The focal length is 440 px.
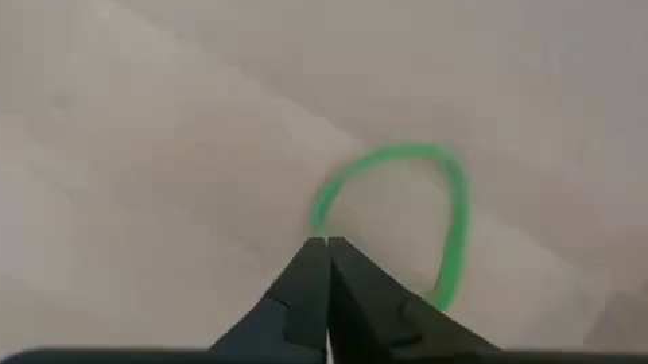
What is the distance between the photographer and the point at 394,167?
0.497 feet

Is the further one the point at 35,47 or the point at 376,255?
the point at 376,255

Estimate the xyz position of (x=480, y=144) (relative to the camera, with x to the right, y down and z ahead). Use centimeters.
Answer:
(5.3, -1.3, 15.7)

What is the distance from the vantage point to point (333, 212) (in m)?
0.15

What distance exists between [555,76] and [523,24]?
0.02m

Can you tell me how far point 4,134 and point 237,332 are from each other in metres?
0.11

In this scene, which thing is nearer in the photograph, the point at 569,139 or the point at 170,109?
the point at 170,109

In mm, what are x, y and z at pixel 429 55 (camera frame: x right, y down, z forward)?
(34, -41, 149)

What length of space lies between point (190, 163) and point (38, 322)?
73mm

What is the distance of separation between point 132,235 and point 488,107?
0.13m

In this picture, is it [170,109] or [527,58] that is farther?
[527,58]

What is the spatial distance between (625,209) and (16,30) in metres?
0.21

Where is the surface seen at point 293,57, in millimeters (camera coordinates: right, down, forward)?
(-10, -39, 140)

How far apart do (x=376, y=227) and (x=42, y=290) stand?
0.368 feet

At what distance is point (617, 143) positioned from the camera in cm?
16.7

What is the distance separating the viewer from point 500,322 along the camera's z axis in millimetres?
167

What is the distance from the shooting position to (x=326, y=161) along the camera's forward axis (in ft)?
0.48

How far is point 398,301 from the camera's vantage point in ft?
0.24

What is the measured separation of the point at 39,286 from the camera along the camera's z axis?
13.3 centimetres

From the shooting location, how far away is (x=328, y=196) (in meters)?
0.15

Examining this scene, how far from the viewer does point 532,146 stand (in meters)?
0.16
